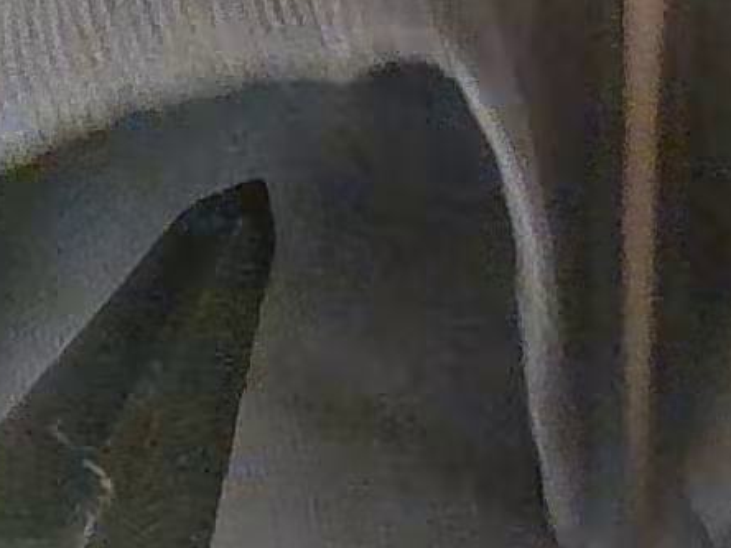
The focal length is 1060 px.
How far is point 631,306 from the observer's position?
0.125m

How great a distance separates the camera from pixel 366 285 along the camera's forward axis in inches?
5.07

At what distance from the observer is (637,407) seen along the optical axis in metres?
0.124

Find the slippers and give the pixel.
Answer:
[619,37]

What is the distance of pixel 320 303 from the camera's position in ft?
0.422
